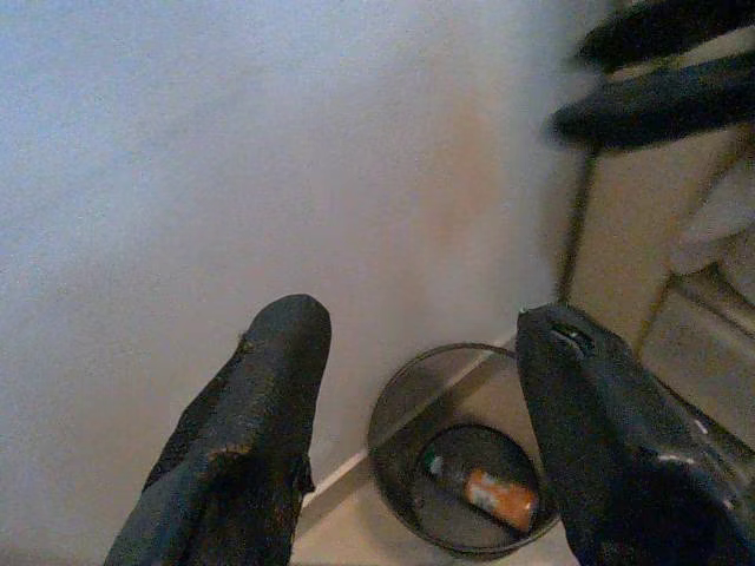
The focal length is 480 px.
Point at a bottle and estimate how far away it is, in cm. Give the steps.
Pixel: (504, 500)
Opposite edges: (423, 454), (534, 515)
Size in the image = sqrt((534 - 423)^2 + (515 - 454)^2) = 127 px
Actual size ≈ 17.0 cm
Depth = focal length * actual size / size in the image = 480 * 17.0 / 127 = 64.3 cm
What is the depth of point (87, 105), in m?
0.237
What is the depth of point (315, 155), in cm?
34.0
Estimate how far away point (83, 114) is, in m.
0.238
